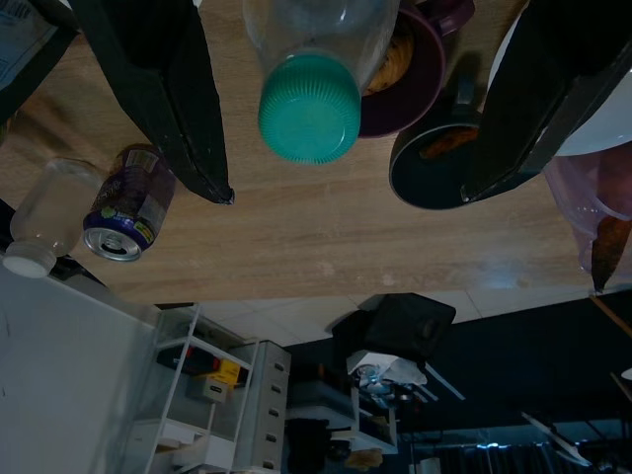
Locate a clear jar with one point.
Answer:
(40, 223)

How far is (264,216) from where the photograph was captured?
0.503 metres

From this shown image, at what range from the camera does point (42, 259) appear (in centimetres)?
40.4

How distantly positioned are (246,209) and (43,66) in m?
0.253

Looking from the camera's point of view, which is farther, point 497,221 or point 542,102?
point 497,221

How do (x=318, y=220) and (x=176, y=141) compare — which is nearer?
(x=176, y=141)

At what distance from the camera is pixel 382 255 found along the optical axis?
0.550 meters

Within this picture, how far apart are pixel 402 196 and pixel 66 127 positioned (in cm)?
36.0

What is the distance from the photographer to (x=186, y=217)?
523 millimetres

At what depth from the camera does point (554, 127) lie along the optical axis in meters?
0.073

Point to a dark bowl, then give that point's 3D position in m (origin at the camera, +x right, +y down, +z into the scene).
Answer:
(439, 162), at (0.118, -0.074, 0.360)

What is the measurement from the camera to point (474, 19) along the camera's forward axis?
284 millimetres

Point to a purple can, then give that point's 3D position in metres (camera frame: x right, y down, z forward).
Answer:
(129, 202), at (-0.179, -0.039, 0.385)

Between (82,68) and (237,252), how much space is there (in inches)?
11.83

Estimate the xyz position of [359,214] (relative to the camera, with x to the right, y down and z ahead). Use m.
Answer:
(0.059, -0.034, 0.479)

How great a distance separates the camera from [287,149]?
125 millimetres

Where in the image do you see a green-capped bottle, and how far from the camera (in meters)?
(309,104), 0.114 meters

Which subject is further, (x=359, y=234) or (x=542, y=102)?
(x=359, y=234)

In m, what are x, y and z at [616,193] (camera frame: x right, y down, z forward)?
(0.222, -0.036, 0.280)

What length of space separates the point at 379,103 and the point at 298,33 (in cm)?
19.1

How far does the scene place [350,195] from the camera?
0.451 meters
